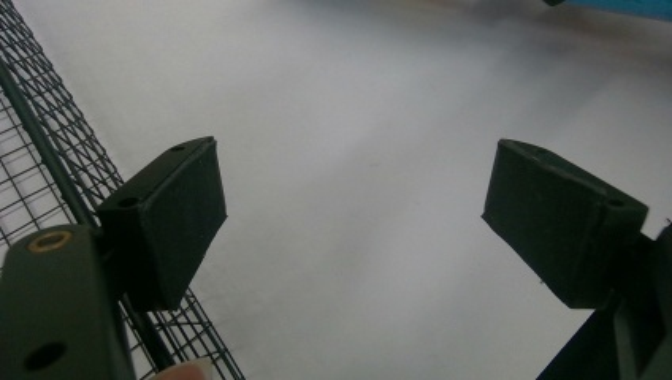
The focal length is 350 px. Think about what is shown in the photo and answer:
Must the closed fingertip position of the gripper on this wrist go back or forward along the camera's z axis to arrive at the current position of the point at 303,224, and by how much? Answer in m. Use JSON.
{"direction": "forward", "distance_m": 0.067}

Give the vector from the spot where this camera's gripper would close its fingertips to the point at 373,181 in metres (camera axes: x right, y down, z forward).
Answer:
(0.015, 0.000, 0.080)

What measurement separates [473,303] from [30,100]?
0.252 m

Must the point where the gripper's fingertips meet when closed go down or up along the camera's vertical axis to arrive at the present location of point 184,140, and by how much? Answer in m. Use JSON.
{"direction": "up", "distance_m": 0.022}

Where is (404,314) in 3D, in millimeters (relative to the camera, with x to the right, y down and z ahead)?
(33, 60, 165)

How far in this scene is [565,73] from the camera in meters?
0.231

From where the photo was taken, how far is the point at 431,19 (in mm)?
235

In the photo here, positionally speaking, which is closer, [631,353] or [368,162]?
[631,353]

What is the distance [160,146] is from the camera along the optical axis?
18.2 cm

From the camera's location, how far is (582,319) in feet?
0.571

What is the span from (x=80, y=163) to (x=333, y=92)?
140mm

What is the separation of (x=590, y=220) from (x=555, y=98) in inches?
7.39

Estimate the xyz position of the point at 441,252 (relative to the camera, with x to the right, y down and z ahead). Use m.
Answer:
(0.054, 0.032, 0.178)

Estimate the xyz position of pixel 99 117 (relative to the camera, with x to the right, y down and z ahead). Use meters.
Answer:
(-0.128, -0.039, 0.184)

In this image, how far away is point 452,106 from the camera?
21.1 cm

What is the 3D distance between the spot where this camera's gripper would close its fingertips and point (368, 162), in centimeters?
8.6

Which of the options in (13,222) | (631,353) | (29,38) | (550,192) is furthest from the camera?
(29,38)

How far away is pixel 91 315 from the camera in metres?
0.050

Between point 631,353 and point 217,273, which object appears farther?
point 217,273

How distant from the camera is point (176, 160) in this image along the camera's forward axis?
0.275 ft

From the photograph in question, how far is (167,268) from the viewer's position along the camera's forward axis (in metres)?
0.075

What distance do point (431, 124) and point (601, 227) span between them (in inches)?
5.64

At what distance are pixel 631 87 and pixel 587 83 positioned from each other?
0.032 m

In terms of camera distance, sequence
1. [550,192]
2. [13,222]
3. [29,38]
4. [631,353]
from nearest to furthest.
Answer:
[631,353] < [550,192] < [13,222] < [29,38]

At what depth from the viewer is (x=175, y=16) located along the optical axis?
21.3 cm

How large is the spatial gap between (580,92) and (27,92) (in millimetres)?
329

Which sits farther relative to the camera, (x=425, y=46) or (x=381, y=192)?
(x=425, y=46)
